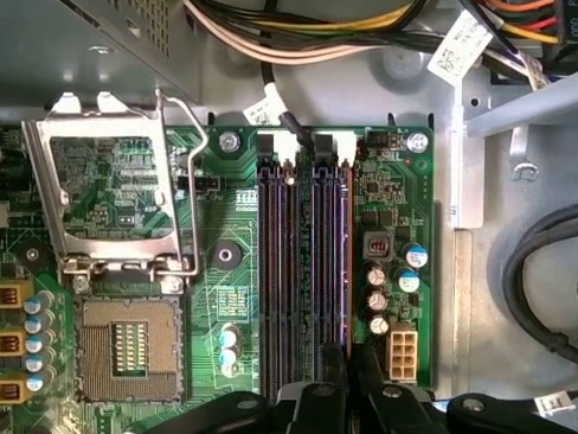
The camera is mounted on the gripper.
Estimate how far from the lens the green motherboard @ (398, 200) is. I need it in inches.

7.0

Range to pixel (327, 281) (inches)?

6.6

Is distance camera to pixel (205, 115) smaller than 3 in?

no

